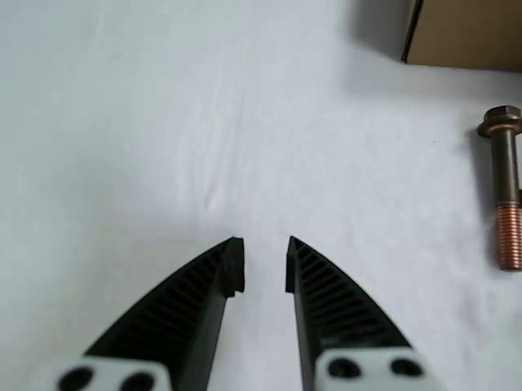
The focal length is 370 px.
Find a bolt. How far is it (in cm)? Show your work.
Position in the image: (507, 195)
Endpoints: (499, 106), (499, 267)
Apparent size = 267 - 106 = 161 px
Actual size ~ 7.6 cm
Depth = focal length * actual size / apparent size = 370 * 7.6 / 161 = 17.5 cm
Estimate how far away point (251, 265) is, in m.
0.183
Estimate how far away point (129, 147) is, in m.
0.223
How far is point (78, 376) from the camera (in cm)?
6.9
